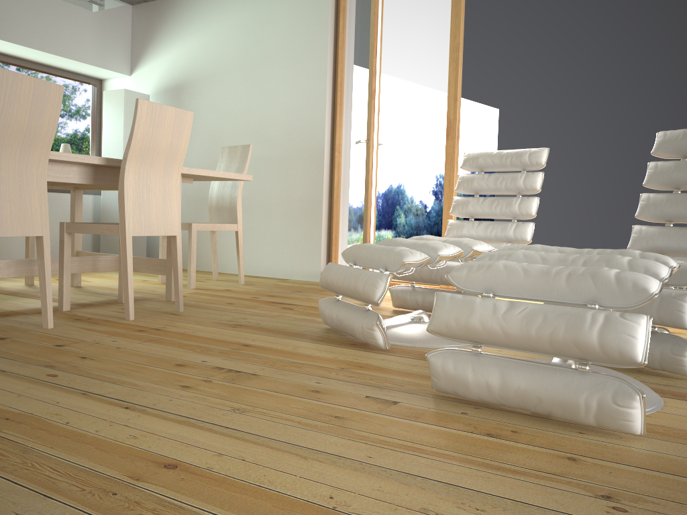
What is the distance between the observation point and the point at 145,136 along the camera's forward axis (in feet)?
9.10

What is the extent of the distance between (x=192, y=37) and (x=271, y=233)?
193 cm

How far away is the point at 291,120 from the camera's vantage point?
15.6ft

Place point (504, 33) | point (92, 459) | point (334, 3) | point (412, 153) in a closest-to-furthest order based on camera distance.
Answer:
1. point (92, 459)
2. point (504, 33)
3. point (334, 3)
4. point (412, 153)

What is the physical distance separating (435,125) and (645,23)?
23.6m

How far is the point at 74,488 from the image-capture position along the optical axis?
1.07 m

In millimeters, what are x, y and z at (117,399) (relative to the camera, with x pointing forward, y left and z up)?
(1584, 601, -427)

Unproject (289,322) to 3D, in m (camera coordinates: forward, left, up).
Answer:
(2.84, 0.26, -0.39)

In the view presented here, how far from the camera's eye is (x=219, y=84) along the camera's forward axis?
5.12 m

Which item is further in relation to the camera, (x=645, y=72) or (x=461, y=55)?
(x=461, y=55)

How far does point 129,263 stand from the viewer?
2.75 metres

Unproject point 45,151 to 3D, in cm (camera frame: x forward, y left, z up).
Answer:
(248, 124, 37)

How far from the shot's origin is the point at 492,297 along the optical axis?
1.67 m

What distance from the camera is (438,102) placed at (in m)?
26.9

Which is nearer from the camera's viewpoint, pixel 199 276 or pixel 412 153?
pixel 199 276

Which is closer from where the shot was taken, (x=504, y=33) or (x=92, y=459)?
(x=92, y=459)

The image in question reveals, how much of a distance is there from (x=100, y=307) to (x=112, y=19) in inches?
136

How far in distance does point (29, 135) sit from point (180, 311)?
1.10 m

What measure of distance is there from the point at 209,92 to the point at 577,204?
10.4 feet

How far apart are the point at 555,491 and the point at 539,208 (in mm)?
3062

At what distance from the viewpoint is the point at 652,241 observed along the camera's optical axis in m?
2.62

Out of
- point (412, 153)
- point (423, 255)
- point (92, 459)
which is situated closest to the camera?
point (92, 459)

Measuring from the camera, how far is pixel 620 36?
371 cm
